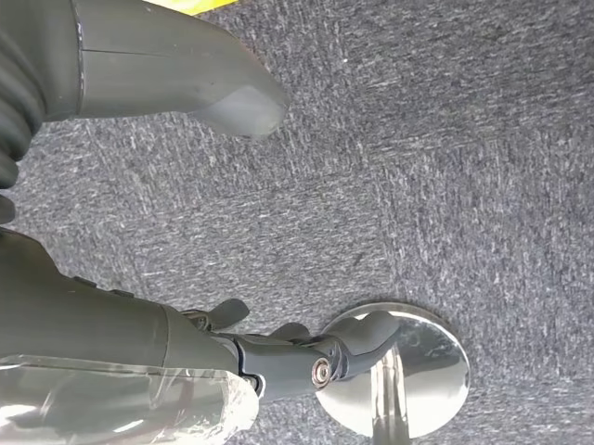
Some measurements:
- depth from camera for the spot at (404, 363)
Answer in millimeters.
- I'd estimate 799 mm.
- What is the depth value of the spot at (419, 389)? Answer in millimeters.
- About 816 mm.
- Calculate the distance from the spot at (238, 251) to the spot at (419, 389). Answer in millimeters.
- 467 mm or so.
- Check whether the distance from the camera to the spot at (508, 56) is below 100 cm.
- Yes
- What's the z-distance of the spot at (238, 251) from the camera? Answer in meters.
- It's about 0.79 m away.
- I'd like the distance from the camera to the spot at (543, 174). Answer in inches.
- I'd say 26 in.
